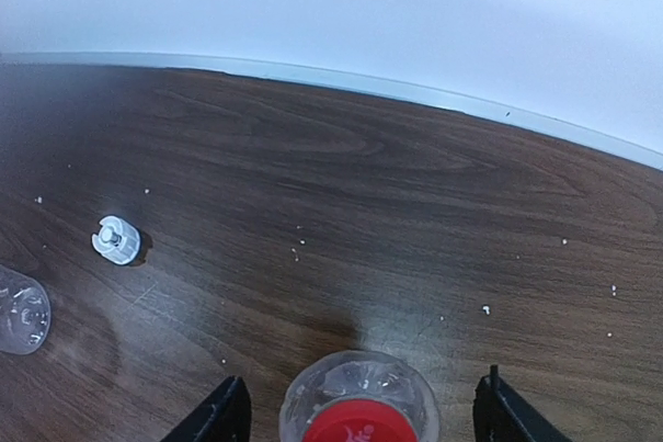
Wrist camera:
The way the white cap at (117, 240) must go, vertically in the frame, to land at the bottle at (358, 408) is down.
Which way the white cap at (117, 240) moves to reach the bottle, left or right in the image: right.
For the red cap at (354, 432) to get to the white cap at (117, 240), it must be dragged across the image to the left.
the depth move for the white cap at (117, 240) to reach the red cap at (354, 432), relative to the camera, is closer
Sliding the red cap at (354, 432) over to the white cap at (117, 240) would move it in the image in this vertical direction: up.
